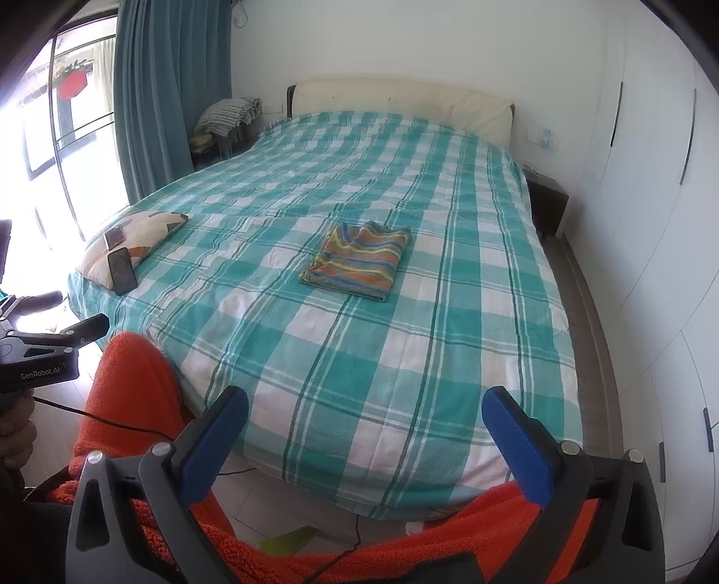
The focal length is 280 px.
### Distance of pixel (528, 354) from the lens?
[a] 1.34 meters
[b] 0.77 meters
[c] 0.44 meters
c

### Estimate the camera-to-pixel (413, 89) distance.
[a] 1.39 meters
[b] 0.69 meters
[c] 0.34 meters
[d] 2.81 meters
a

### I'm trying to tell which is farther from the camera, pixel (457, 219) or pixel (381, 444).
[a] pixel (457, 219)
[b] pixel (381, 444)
a

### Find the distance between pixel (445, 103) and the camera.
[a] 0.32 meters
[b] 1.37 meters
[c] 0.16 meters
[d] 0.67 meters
b

